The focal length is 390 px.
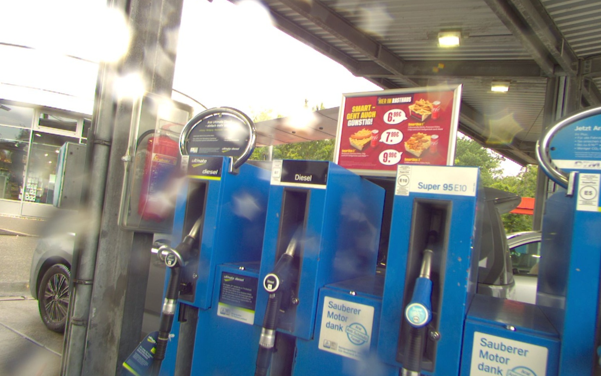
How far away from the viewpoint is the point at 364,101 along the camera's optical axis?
1523mm

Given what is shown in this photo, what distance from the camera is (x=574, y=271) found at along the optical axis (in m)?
1.32

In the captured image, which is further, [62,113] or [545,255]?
[62,113]

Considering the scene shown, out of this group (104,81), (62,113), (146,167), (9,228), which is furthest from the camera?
(62,113)

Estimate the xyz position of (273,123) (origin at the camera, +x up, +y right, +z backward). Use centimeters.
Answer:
(223, -101, -1396)

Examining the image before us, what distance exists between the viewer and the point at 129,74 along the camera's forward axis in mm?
1977

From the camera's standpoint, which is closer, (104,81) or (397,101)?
(397,101)

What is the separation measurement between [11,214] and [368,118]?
14827 mm

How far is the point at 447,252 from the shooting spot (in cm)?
227

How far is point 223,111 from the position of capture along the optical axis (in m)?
1.43

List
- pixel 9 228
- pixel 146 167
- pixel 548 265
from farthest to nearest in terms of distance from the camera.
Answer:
1. pixel 9 228
2. pixel 146 167
3. pixel 548 265

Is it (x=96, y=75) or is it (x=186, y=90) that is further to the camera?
(x=96, y=75)

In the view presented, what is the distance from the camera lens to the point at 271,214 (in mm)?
1604

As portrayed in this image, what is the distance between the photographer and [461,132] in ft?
4.13

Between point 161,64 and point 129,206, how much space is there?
0.72m

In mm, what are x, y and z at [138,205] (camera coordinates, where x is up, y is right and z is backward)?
(-74, -734, -1699)

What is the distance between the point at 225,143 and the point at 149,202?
2.03 ft

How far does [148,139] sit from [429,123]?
1308mm

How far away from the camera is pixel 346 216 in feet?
4.25

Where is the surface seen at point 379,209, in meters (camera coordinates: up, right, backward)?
(-0.09, 0.32, -1.60)

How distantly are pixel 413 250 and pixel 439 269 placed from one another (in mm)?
229

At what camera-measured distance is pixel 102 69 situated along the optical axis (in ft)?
6.99

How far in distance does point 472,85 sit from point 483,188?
1.02 ft
